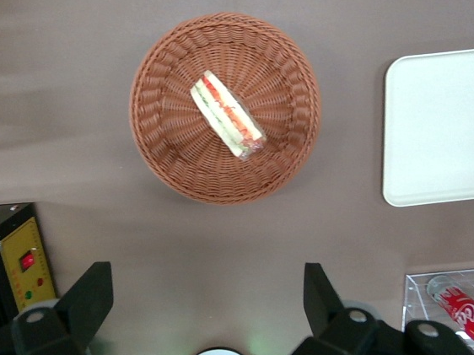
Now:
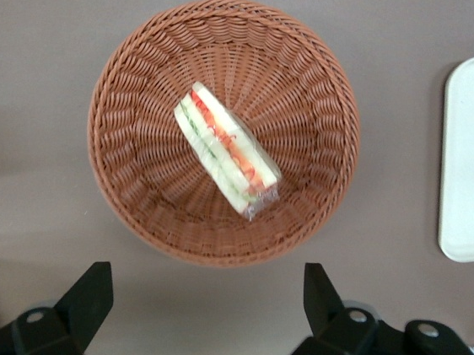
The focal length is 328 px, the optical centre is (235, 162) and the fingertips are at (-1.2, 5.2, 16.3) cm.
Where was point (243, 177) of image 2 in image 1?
[239, 133]
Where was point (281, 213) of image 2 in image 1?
[266, 167]
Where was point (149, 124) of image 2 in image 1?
[171, 100]
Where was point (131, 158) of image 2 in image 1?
[157, 126]
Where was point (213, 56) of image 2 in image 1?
[219, 51]
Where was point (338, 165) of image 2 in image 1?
[306, 131]
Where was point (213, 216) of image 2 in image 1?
[217, 169]
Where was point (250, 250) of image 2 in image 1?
[243, 192]
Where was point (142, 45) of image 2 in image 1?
[170, 44]
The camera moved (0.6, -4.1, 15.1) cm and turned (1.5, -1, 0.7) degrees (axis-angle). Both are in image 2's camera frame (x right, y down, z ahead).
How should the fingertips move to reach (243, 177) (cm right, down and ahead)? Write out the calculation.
Same point in image 1: (239, 133)
Lens distortion: small
With the camera's turn undone = (239, 133) rotated by (-1.5, 1, -0.7) degrees = (244, 142)
Shift in y = 142 - 177 = -35 px
Pixels from centre = 142 - 162 = -20 px
Depth = (focal length * move down - pixels from centre * move ahead) / shift = (328 * (-4.1) - (-20) * 15.1) / (-35) = (-1344.8 - (-302)) / (-35) = -1042.8 / (-35) = 29.8 cm
Right of the camera = (x - centre x) * depth / focal length = (243 - 235) * 29.8 / 328 = 0.7 cm
Down from the camera = (y - centre y) * depth / focal length = (177 - 162) * 29.8 / 328 = 1.4 cm
From the fingertips = (right, down, depth) - fingertips = (0.7, 1.4, 29.8) - (-1.2, 5.2, 16.3) = (1.9, -3.8, 13.5) cm
Between the fingers? no
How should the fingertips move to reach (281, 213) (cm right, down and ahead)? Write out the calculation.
Same point in image 1: (266, 167)
Lens distortion: small
With the camera's turn undone = (266, 167) rotated by (-1.5, 1, -0.7) degrees = (272, 175)
Shift in y = 175 - 213 = -38 px
Pixels from centre = 175 - 162 = 13 px
Depth = (focal length * move down - pixels from centre * move ahead) / shift = (328 * (-4.1) - 13 * 15.1) / (-38) = (-1344.8 - 196.3) / (-38) = -1541.1 / (-38) = 40.6 cm
Right of the camera = (x - centre x) * depth / focal length = (281 - 235) * 40.6 / 328 = 5.7 cm
Down from the camera = (y - centre y) * depth / focal length = (213 - 162) * 40.6 / 328 = 6.3 cm
From the fingertips = (right, down, depth) - fingertips = (5.7, 6.3, 40.6) - (-1.2, 5.2, 16.3) = (6.9, 1.1, 24.3) cm
Between the fingers? no
